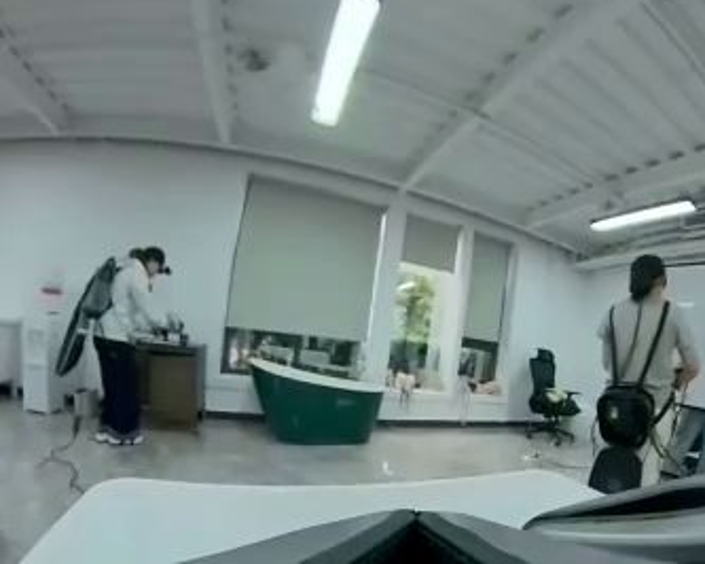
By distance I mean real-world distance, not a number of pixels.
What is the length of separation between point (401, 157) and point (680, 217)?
3210mm

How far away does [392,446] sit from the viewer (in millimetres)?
2782

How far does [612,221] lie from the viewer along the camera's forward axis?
2.850m

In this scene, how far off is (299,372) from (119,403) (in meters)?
1.534

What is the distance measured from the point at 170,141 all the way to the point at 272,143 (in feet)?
3.400

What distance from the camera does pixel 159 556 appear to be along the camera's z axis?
1.533ft

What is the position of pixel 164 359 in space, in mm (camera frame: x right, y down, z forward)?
(-1622, 587, 2556)

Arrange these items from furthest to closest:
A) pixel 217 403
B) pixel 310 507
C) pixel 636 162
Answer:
1. pixel 217 403
2. pixel 636 162
3. pixel 310 507

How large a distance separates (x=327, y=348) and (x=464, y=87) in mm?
2881

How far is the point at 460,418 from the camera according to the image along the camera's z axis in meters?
3.680

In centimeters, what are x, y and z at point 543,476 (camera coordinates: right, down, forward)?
(68.7, 69.1, 88.6)

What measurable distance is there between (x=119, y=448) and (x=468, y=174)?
13.735 ft

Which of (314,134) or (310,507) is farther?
(314,134)

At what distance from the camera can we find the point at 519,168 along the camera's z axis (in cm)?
309.9

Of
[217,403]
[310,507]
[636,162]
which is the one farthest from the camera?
[217,403]

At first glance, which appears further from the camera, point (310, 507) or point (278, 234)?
point (278, 234)

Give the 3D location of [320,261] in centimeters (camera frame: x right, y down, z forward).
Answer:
(-35.9, -23.1, 371.0)

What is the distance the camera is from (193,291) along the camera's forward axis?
3.280 meters

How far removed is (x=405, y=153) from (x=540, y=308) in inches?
113.41

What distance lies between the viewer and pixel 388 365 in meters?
3.718

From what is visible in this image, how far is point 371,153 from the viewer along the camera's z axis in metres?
3.531

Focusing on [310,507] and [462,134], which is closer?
[310,507]

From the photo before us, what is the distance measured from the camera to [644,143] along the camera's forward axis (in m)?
2.044
